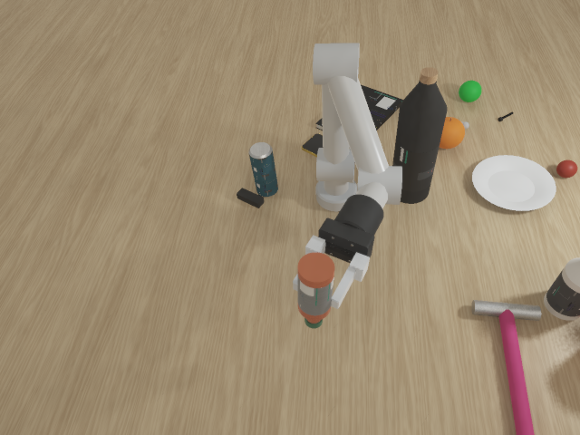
> In this picture, how far from the camera is the hammer at pixel (512,354)?
1. 0.774 metres
2. 0.460 metres
1
> From the camera's point of view, how much farther is the ball at pixel (566,169) than point (576,261)?
1. 0.532 metres
2. 0.114 metres
3. 0.247 metres
3
> How far does point (420,132) lie from the point of view of this shot?
1. 2.496 metres
2. 0.516 metres
3. 0.873 metres
4. 1.476 metres
3
> Given point (338,71) and the can at pixel (264,169), return the one farther from the camera.
1. the can at pixel (264,169)
2. point (338,71)
1
